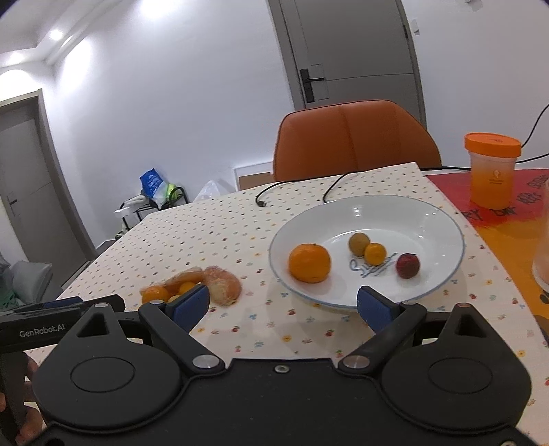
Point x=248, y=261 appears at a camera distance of 0.327 m.
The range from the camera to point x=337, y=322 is 0.210 m.
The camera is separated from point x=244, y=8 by 1.248 m.
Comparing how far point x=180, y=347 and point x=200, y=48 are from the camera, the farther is point x=200, y=48.
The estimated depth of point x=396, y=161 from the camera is 0.649 m.
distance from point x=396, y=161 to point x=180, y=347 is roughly 0.715 m
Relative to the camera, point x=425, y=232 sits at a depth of 0.262 m.
